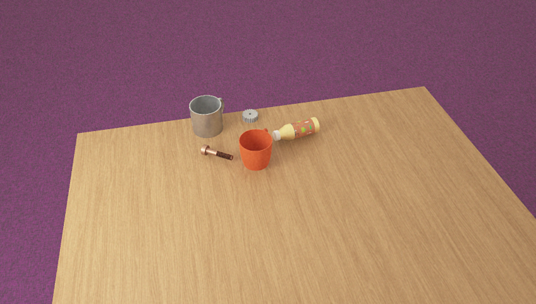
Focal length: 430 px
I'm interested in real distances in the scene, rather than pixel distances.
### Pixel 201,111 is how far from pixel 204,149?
17 centimeters.

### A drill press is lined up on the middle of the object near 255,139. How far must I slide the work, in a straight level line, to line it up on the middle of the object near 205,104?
21 centimeters.

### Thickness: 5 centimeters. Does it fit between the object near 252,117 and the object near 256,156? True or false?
True.

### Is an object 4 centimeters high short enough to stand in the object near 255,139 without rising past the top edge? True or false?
True.

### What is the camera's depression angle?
44°.

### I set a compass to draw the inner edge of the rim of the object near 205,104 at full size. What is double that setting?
9 centimeters.

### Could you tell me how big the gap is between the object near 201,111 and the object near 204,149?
5 centimeters.

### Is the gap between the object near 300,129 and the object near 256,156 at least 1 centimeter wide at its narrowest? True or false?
True.

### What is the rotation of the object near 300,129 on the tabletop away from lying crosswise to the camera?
23°.

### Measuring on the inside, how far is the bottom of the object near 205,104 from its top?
8 centimeters.

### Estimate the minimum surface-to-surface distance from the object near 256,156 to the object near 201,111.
12 centimeters.

